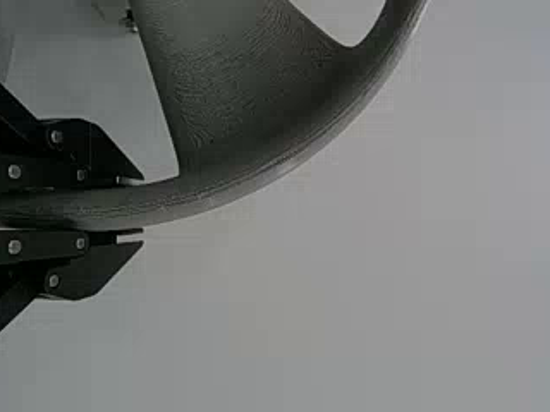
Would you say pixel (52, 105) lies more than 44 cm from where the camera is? no
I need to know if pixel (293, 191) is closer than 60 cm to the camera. yes
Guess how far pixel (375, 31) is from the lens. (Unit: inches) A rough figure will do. about 6 in
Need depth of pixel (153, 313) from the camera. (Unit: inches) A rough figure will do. about 9 in
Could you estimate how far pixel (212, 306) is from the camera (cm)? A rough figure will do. about 24 cm
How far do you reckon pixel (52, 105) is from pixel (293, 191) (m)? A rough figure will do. about 0.16 m
